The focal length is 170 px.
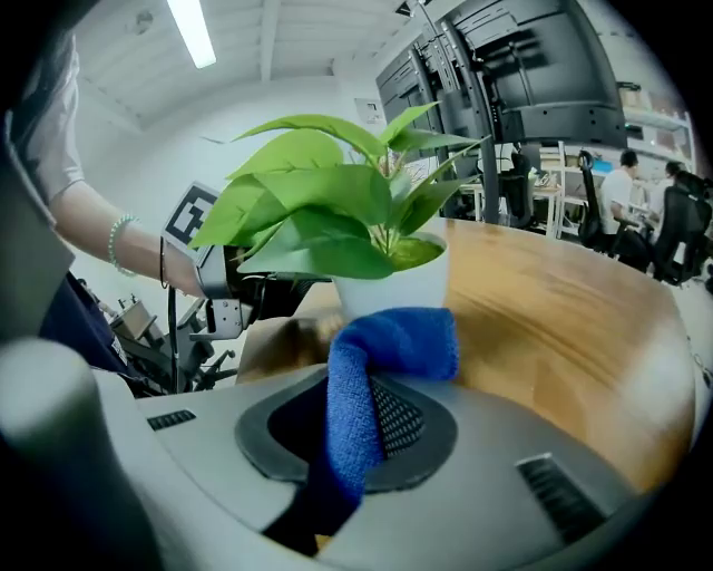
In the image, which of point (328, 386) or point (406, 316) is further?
point (406, 316)

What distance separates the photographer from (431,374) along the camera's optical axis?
0.101 m

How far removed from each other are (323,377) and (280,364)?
10.0 centimetres

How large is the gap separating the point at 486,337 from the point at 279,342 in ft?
0.716

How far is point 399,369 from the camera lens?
99 mm

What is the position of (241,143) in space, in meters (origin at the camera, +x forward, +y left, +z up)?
(1.323, 1.257, 1.567)

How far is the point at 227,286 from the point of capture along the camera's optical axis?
0.418 ft

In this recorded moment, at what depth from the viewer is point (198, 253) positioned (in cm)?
11.2

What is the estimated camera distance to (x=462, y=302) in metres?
0.167

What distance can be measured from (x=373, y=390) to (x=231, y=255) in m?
0.160

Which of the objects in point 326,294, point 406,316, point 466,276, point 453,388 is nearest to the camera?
point 453,388

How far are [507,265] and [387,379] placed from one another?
25.2cm

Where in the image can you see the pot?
[393,284]

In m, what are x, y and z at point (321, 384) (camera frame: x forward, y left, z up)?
(0.081, 0.018, -0.053)

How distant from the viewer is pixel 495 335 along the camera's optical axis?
120 millimetres

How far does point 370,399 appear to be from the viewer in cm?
7.6

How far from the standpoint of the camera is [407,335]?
0.334ft

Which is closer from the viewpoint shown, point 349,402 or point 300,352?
point 349,402
